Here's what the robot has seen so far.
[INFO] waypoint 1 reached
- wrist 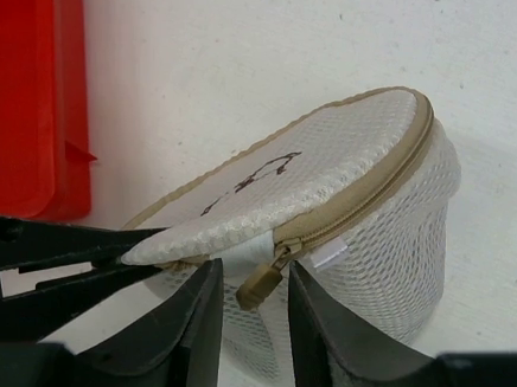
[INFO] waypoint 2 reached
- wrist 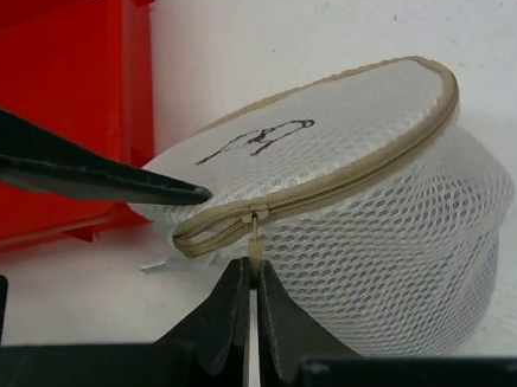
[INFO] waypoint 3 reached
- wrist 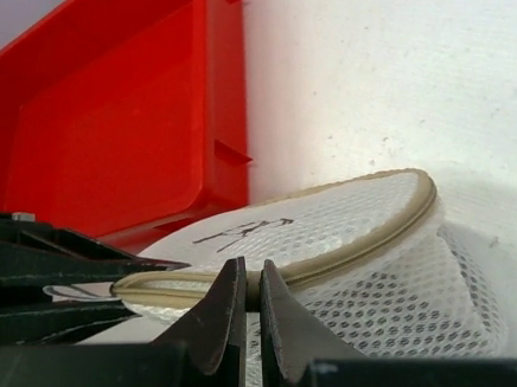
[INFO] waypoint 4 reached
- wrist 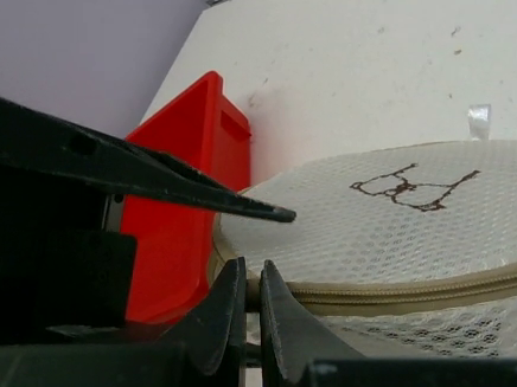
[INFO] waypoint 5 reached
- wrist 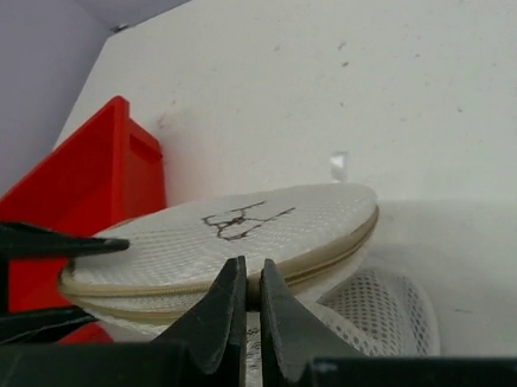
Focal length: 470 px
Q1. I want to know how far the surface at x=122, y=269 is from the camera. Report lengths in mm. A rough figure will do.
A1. About 194 millimetres from the camera.

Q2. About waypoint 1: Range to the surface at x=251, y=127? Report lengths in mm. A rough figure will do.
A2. It's roughly 362 millimetres from the lens.

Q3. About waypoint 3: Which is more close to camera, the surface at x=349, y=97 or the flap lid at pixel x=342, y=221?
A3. It's the flap lid at pixel x=342, y=221.

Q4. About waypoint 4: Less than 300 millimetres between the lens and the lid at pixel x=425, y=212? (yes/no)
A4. yes

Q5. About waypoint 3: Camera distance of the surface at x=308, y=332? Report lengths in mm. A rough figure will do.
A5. It's about 85 millimetres away.

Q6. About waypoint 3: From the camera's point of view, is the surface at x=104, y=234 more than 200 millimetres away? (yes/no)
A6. yes

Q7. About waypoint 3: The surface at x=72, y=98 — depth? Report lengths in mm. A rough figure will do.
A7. Estimated at 597 millimetres.

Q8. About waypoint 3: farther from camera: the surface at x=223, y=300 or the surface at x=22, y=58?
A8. The surface at x=22, y=58 is farther.

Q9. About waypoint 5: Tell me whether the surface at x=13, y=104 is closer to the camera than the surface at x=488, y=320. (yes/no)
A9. no

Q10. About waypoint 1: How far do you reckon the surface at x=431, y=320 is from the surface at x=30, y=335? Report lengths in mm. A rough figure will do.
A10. Looks like 254 millimetres.

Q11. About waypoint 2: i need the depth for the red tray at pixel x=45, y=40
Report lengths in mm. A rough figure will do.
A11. 492 millimetres from the camera.

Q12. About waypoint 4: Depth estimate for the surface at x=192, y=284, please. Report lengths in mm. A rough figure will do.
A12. Estimated at 358 millimetres.

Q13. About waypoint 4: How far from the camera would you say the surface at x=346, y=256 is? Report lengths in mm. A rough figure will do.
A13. Looks like 172 millimetres.

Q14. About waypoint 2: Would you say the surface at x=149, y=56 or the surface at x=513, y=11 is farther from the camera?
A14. That would be the surface at x=149, y=56.

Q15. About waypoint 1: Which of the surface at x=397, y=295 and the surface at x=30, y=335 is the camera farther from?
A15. The surface at x=397, y=295 is the more distant one.

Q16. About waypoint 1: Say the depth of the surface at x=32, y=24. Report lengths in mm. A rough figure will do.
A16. 419 millimetres, roughly.

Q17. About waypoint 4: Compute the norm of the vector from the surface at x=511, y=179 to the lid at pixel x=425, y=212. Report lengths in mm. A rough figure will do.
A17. Estimated: 46 millimetres.

